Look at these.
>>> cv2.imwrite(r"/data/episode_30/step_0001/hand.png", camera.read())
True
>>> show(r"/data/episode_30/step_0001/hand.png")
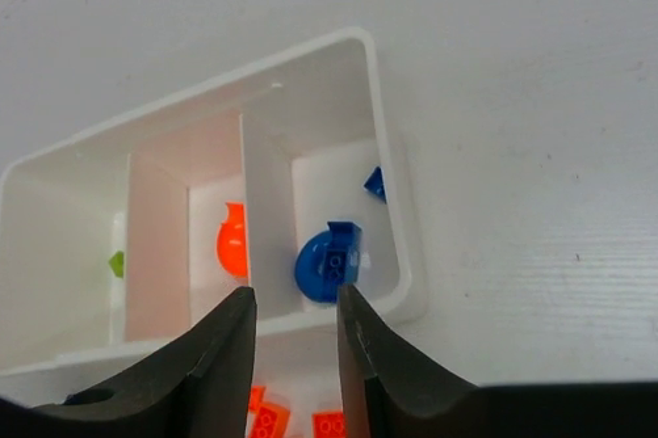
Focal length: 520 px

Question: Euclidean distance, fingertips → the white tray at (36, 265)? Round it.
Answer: 27 centimetres.

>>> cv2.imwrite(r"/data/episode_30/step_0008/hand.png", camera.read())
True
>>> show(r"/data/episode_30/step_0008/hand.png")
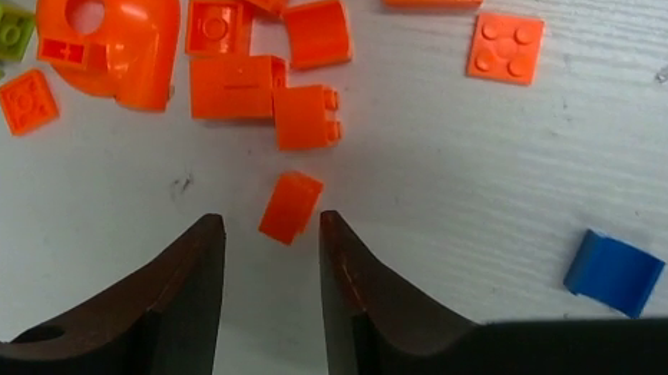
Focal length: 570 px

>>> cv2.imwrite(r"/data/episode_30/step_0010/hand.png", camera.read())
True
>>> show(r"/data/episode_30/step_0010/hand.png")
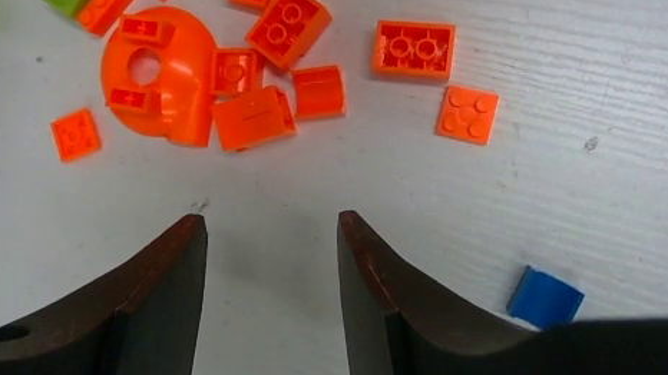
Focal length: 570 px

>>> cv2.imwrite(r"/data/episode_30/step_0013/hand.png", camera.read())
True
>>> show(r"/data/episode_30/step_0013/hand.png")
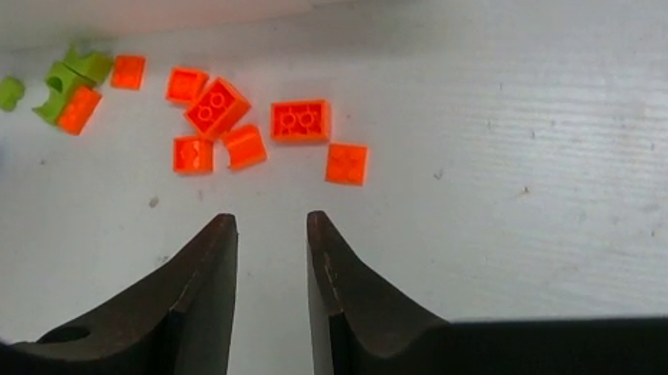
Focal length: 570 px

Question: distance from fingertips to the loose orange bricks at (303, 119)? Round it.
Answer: 9 centimetres.

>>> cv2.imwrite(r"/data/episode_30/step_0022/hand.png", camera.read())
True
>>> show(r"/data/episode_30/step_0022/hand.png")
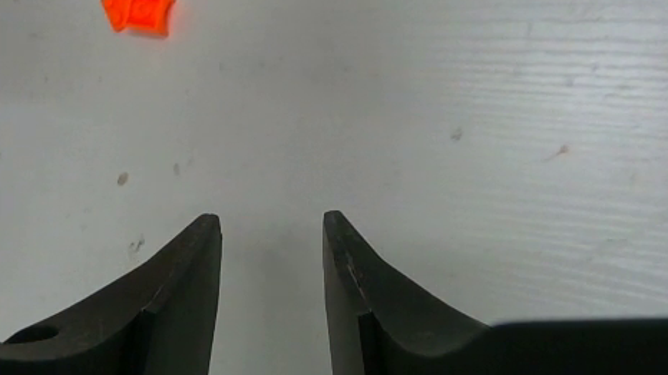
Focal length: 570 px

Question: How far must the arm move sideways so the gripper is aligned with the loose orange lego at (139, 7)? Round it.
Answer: Left 5 centimetres.

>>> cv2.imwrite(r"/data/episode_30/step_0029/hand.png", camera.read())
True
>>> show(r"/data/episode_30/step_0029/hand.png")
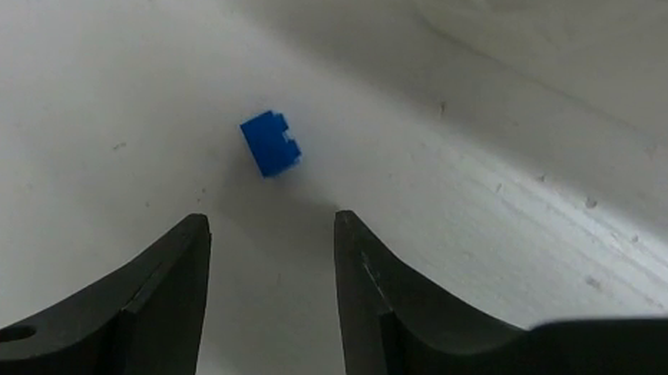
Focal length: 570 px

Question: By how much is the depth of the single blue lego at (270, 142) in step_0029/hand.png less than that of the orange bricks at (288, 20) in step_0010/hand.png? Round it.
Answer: 3 centimetres.

